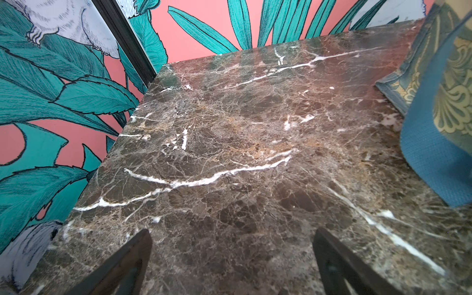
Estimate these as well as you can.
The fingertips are 64 millimeters off the table.
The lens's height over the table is 167 millimeters.
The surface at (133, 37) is 67 millimeters above the table.
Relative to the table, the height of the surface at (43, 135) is 48 millimeters.
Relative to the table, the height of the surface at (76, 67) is 81 millimeters.
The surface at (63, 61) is 96 millimeters above the table.
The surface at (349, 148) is 0 millimeters above the table.
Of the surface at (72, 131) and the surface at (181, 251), the surface at (181, 251) is lower.
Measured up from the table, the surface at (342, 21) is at 18 millimeters.
